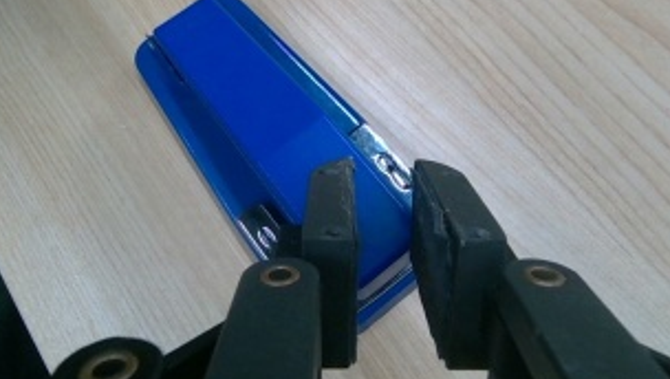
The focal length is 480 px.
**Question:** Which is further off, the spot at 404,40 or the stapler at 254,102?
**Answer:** The spot at 404,40

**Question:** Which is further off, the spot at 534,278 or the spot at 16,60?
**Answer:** The spot at 16,60

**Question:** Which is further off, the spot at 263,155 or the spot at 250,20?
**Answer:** The spot at 250,20

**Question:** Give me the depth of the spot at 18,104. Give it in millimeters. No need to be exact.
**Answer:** Approximately 194 millimeters

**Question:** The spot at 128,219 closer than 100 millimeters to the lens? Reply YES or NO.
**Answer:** NO

